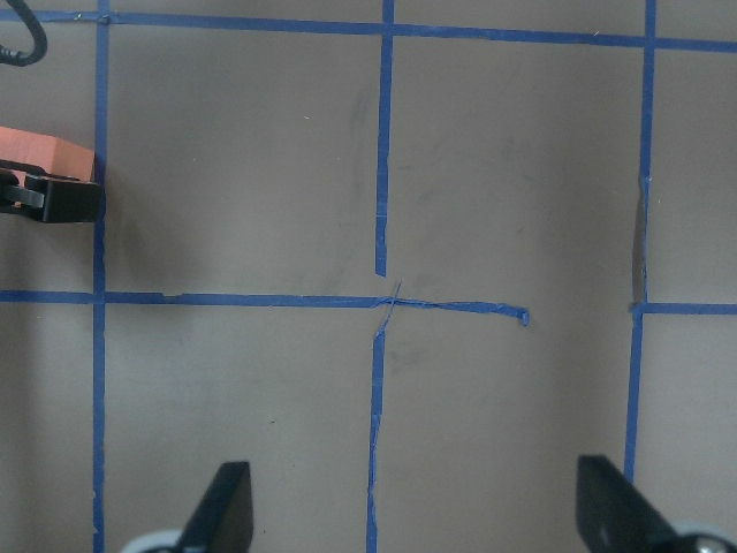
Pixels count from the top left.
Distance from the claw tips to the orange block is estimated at 0.380 metres.
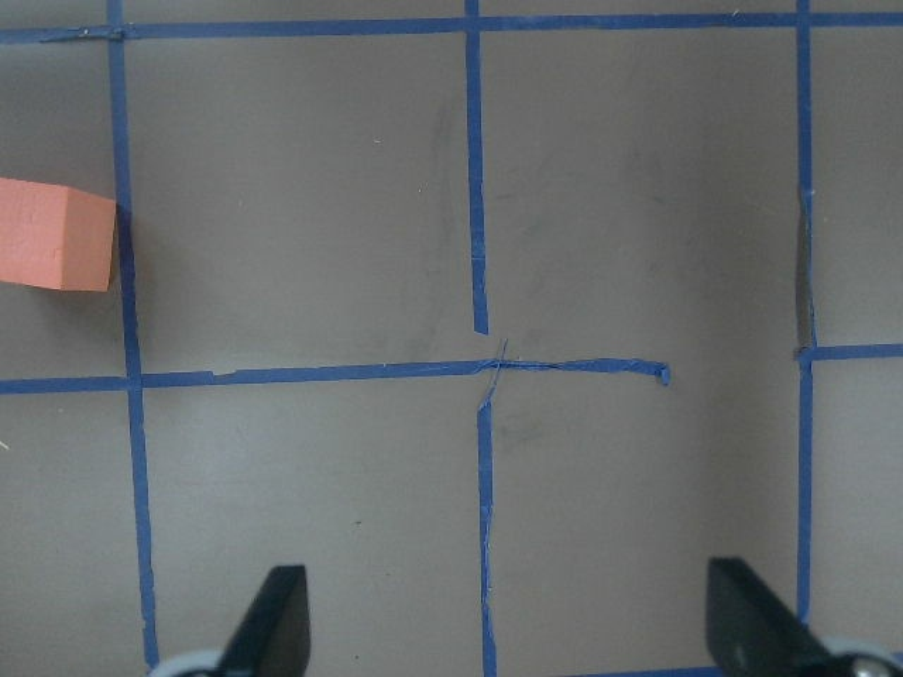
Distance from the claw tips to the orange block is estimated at 0.364 metres.
